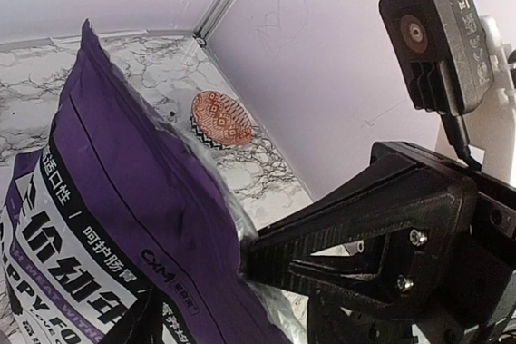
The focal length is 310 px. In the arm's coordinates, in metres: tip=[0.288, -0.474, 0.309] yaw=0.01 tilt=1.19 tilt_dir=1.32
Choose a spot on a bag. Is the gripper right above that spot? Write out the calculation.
Bag: pixel (118, 220)
Going straight down, the gripper lands at: (99, 331)
Gap right in the image ~ -0.035 m, after correcting for the viewing angle (in raw pixels, the point is right of the landing spot)
Gap up in the image ~ 0.041 m
Image right, in the arm's axes = (cos(yaw), sin(yaw)) = (cos(0.01), sin(0.01)) = (1.000, 0.010)
Image up, in the arm's axes = (-sin(yaw), cos(yaw)) = (-0.010, 1.000)
Move = gap right * image right + gap up * image up = -0.035 * (1.000, 0.010) + 0.041 * (-0.010, 1.000) = (-0.035, 0.041) m
Target = tip + move = (0.288, -0.474) + (-0.035, 0.041) = (0.253, -0.433) m
Length of the move = sqrt((-0.035)**2 + 0.041**2) = 0.054 m
Lined up (within 0.02 m)? 0.054 >= 0.02, so no
